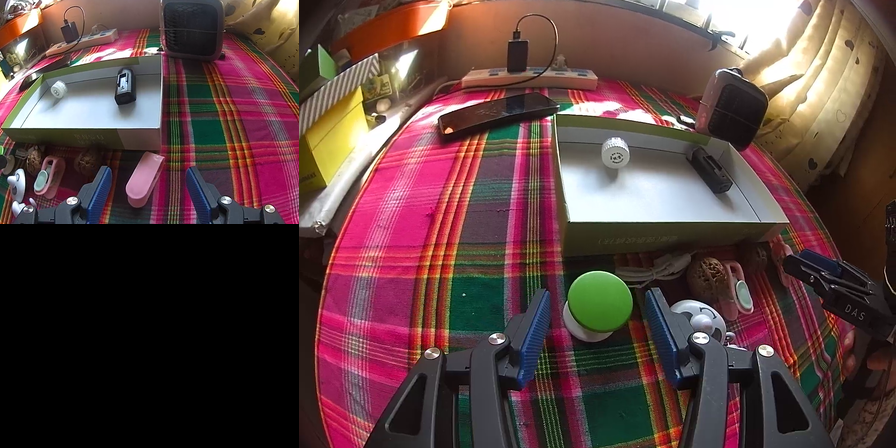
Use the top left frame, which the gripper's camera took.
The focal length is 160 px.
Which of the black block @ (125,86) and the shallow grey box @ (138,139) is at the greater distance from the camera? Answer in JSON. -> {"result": "black block"}
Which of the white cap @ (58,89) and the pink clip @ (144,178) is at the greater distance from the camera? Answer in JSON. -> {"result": "white cap"}
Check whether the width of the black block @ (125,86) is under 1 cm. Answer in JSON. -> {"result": false}
